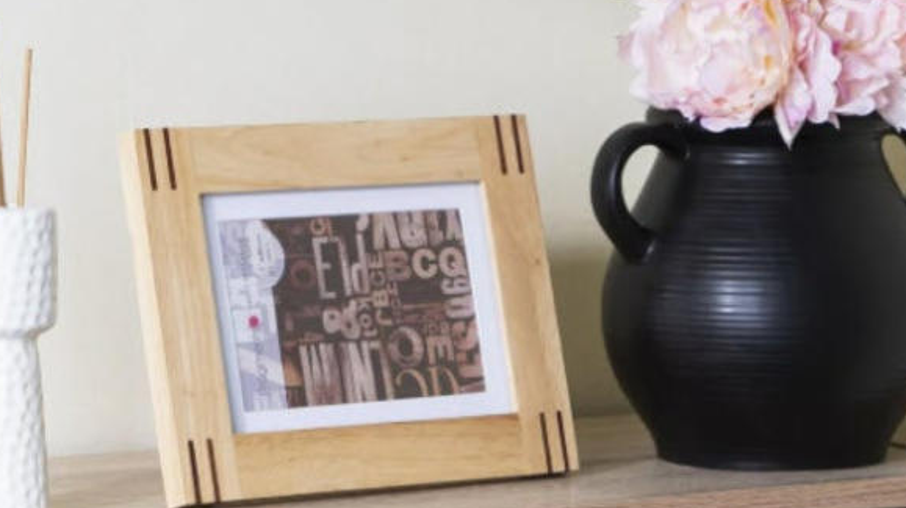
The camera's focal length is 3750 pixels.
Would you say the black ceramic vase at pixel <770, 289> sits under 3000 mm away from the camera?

Yes.

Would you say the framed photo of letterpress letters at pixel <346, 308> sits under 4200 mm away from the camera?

Yes.

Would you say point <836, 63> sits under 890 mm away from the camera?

No.

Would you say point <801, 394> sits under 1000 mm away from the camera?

No.

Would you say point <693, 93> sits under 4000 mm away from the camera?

Yes.

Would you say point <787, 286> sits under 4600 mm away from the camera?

Yes.

